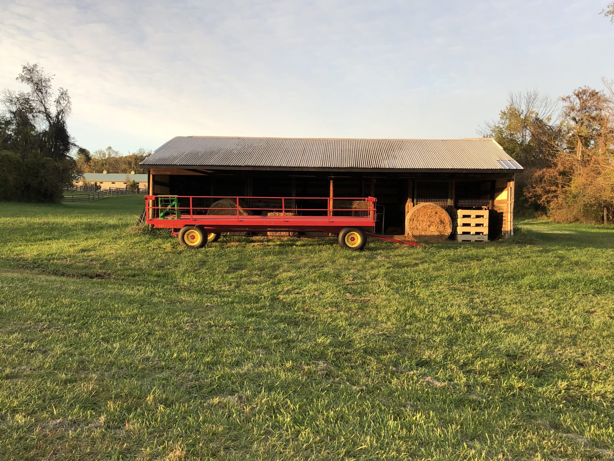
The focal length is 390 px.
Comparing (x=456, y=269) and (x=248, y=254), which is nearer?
(x=456, y=269)

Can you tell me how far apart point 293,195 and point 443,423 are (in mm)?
13754

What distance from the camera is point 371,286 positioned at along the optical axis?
25.2ft

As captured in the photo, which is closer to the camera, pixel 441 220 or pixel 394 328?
pixel 394 328

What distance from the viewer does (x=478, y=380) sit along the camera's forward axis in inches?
143

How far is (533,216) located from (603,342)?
1263 inches

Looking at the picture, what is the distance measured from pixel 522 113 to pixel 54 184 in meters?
44.6

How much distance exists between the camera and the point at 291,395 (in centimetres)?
331

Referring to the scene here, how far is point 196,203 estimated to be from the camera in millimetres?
16525

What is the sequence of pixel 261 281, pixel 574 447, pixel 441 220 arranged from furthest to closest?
1. pixel 441 220
2. pixel 261 281
3. pixel 574 447

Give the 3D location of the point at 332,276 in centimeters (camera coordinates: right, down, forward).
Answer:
(59, 101, 854)

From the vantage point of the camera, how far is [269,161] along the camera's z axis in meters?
14.2

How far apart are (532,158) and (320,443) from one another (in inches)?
1615

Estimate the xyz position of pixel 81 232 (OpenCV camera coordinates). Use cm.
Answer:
(-826, 8, 1481)

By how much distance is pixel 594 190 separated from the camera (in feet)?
77.3

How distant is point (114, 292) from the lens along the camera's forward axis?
22.6 ft

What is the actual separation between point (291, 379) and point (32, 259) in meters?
9.49

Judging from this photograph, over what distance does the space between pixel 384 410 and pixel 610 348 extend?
324 centimetres

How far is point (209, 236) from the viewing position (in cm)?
1388

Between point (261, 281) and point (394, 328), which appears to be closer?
point (394, 328)

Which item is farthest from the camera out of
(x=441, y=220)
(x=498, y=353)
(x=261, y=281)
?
(x=441, y=220)

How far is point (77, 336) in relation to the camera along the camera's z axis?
461 centimetres

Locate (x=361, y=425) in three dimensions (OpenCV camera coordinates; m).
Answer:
(0.41, 1.47, 2.85)
